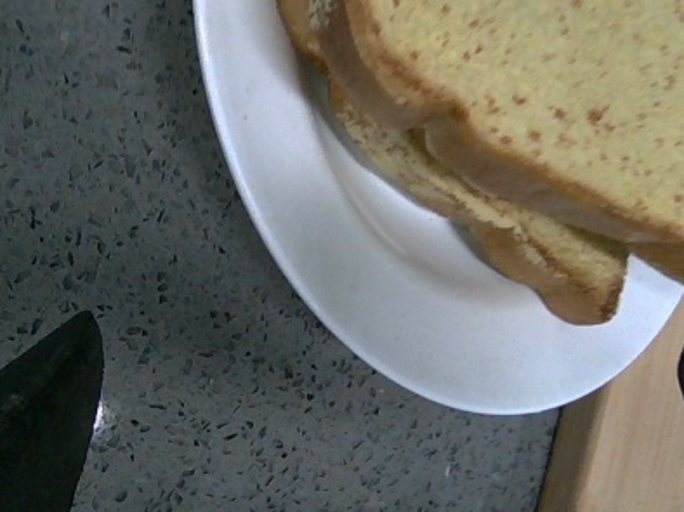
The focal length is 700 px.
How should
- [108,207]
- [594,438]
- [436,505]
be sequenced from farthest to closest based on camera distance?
[594,438] → [436,505] → [108,207]

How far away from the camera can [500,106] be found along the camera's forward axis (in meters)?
0.13

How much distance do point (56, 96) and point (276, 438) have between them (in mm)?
96

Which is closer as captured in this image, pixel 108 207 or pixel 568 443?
pixel 108 207

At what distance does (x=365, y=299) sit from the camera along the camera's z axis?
0.15 metres

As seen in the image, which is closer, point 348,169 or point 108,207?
point 108,207

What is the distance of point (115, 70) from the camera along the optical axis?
0.15m

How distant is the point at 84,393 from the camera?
3.68 inches

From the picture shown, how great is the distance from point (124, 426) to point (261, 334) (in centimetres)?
3.8

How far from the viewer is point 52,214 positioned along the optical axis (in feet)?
0.46

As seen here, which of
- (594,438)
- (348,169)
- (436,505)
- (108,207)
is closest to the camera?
(108,207)

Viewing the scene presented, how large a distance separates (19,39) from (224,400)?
92 millimetres

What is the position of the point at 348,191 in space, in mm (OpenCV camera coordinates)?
(1, -15, 165)

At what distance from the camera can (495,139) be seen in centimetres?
12.5

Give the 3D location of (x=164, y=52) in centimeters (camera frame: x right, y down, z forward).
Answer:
(-4.0, -4.6, 15.3)

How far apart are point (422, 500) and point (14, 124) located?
5.85 inches

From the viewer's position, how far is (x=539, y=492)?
0.771 feet

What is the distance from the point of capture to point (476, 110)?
12.3cm

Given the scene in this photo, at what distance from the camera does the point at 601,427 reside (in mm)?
232

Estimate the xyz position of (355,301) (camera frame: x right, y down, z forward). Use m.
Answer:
(0.003, 0.010, 0.152)

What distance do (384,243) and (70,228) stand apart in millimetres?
73

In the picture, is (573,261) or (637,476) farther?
(637,476)

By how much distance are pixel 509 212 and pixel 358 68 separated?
0.07 meters
